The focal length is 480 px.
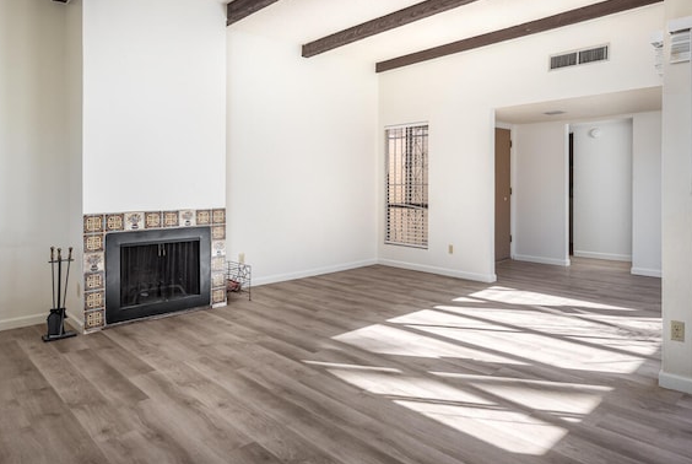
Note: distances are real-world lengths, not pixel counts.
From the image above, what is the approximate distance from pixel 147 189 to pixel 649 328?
173 inches

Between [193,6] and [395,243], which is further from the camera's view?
[395,243]

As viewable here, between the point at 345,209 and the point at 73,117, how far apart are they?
3.60 meters

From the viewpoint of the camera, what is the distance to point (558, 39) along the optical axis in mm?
5163

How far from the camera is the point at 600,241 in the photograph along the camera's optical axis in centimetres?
791

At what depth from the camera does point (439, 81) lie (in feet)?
20.5

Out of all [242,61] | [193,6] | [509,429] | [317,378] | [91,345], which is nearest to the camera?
[509,429]

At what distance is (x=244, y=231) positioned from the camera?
18.0 feet

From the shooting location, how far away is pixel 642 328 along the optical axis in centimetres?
392

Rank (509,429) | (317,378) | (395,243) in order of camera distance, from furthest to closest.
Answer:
(395,243)
(317,378)
(509,429)

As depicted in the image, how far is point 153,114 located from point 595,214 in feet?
22.9

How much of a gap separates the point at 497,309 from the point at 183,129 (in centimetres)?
340

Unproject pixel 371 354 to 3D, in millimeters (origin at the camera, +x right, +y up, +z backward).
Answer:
(176, -858, -3340)

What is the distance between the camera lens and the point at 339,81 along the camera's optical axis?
6.49 meters

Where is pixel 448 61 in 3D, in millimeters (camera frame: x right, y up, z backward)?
(1305, 2163, -6131)

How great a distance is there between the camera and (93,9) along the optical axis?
3852 mm

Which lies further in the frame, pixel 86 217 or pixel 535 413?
pixel 86 217

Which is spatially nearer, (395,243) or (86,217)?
(86,217)

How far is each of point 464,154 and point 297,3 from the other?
274 cm

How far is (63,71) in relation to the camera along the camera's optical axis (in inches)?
164

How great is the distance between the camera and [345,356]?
3.29 metres

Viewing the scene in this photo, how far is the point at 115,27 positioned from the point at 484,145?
4109 mm

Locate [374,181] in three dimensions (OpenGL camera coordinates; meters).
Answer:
(0.43, 0.76, -7.17)
